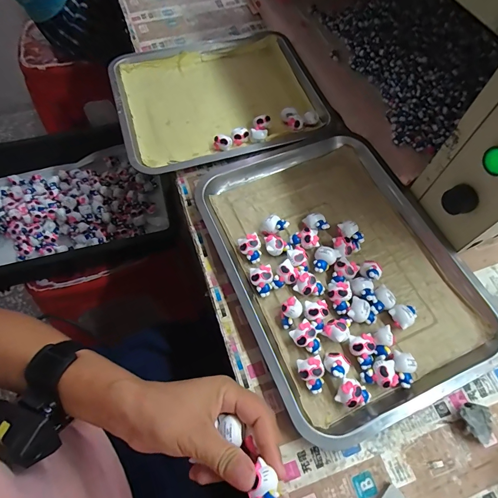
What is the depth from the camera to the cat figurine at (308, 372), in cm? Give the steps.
Edges: (314, 356), (314, 394)
True span parallel to the image plane ~ 3.9 cm
Apparent span = 394 - 356 = 38 px
Focal length ~ 330 px
Distance from the camera = focal length * true span / apparent span = 330 * 3.9 / 38 = 33.9 cm
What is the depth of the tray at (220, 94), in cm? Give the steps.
Edges: (122, 134), (317, 89)
True span parallel to the image plane ~ 32.6 cm
Apparent span = sqrt((317 - 122)**2 + (134 - 89)**2) = 200 px
Distance from the camera = focal length * true span / apparent span = 330 * 32.6 / 200 = 53.8 cm
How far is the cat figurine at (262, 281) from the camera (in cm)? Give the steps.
Edges: (261, 264), (261, 297)
True span parallel to the image plane ~ 3.7 cm
Apparent span = 297 - 264 = 33 px
Distance from the camera = focal length * true span / apparent span = 330 * 3.7 / 33 = 37.0 cm
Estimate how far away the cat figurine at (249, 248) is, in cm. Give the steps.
Edges: (253, 232), (253, 263)
True span parallel to the image plane ~ 3.7 cm
Apparent span = 263 - 232 = 31 px
Distance from the camera = focal length * true span / apparent span = 330 * 3.7 / 31 = 39.4 cm
